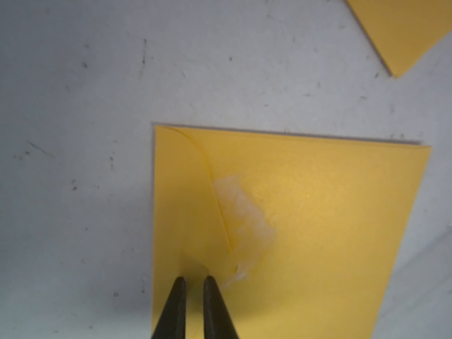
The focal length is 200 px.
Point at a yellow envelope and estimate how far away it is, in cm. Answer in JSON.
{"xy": [303, 230], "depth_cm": 8.9}
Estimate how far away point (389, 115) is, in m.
0.079
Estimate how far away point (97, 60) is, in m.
0.077
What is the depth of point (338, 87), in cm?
7.8
